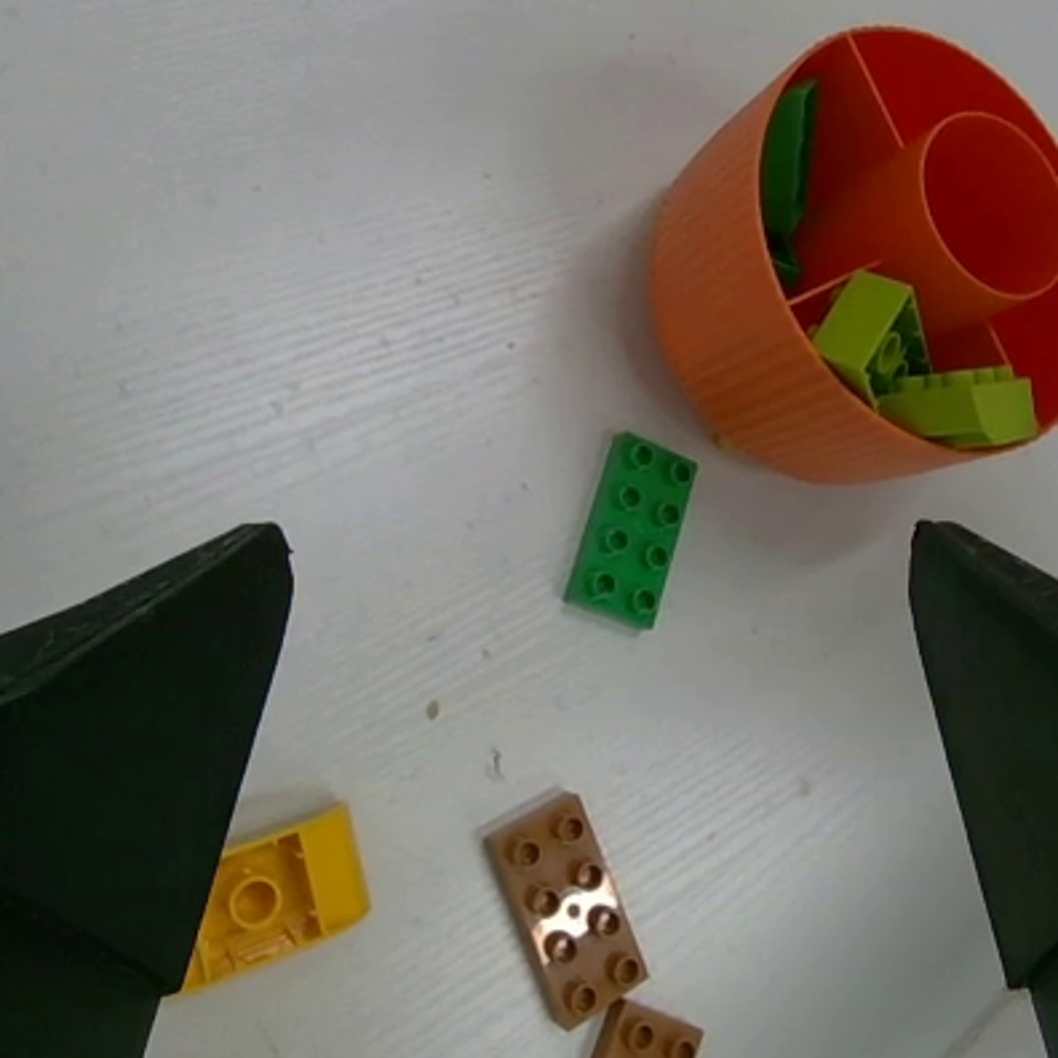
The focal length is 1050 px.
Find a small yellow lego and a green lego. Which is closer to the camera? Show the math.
Small yellow lego: pixel (289, 885), depth: about 28.6 cm
Green lego: pixel (639, 503), depth: about 36.6 cm
Compare the depths: 28.6 < 36.6
Answer: small yellow lego
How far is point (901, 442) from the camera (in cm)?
32.0
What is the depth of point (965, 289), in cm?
31.4
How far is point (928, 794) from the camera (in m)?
0.41
